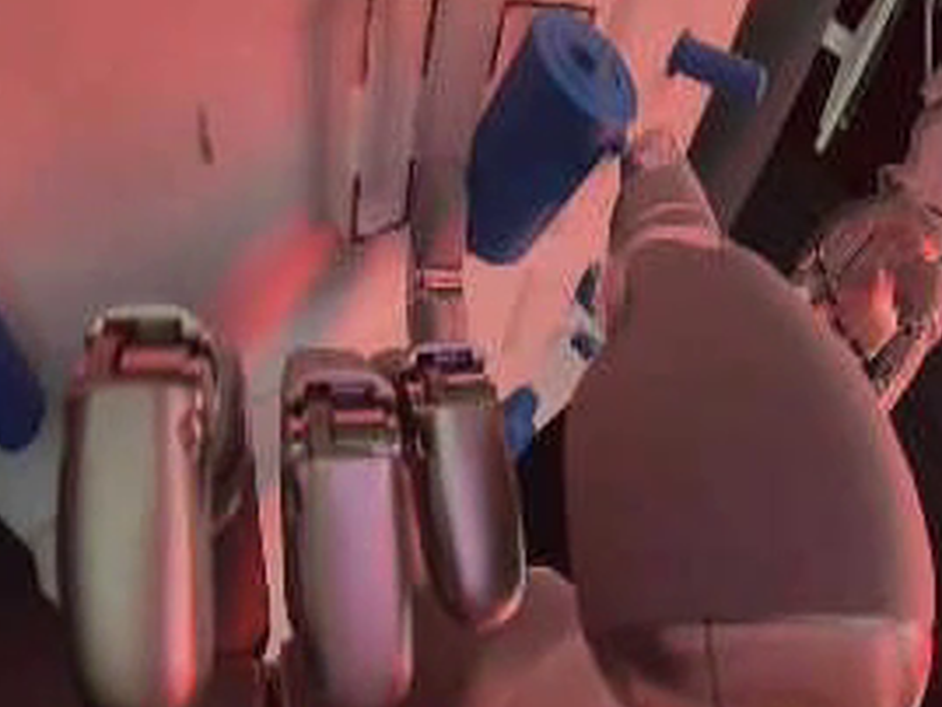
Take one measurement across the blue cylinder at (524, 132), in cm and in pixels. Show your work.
True span ≈ 3.2 cm
Opposite edges: (483, 112), (596, 168)
Span in pixels = √((596 - 483)² + (168 - 112)²) = 126 px
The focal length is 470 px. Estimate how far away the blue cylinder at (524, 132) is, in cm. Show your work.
Depth = focal length · true span / span in pixels = 470 · 3.2 / 126 = 11.9 cm
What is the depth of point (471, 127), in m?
0.126
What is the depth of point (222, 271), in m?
0.105
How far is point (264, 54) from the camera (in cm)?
8.7
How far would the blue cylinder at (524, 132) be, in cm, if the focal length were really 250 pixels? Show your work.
Depth = focal length · true span / span in pixels = 250 · 3.2 / 126 = 6.3 cm
